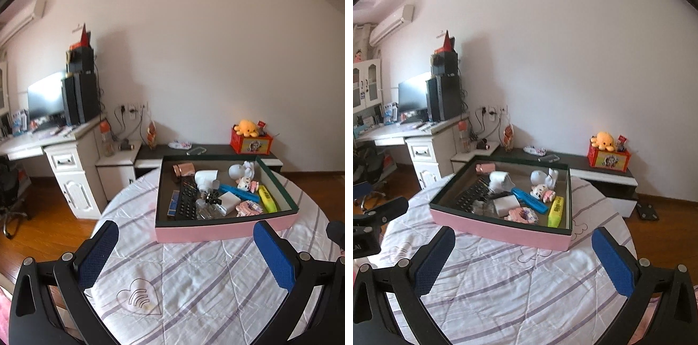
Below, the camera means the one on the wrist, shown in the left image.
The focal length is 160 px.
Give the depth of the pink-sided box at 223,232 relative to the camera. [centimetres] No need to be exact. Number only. 26
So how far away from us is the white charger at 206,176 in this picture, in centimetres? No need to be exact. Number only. 37
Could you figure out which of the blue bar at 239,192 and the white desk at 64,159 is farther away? white desk
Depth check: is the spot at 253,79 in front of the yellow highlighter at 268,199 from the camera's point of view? no
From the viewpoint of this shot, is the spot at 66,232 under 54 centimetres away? no
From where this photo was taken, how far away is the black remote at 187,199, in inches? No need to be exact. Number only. 14
